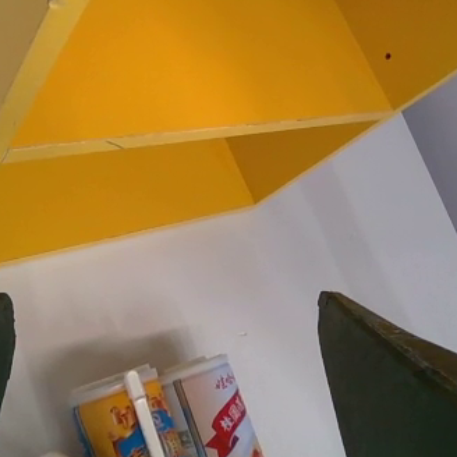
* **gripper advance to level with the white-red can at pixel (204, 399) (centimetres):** 8.1
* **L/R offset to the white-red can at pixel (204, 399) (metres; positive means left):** -0.025
